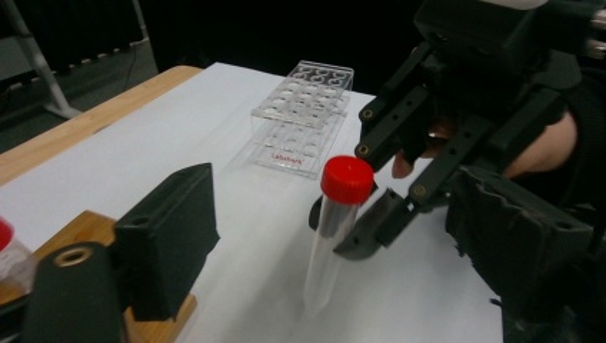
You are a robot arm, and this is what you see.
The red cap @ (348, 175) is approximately 0.020 m in width.
